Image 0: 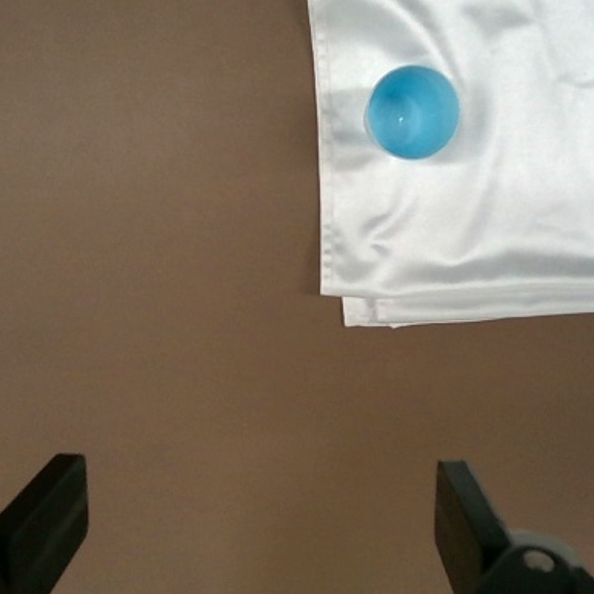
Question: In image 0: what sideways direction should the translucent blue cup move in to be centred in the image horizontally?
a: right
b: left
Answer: b: left

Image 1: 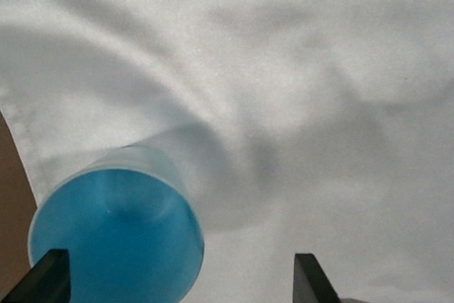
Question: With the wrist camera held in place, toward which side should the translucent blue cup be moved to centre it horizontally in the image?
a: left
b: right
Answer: b: right

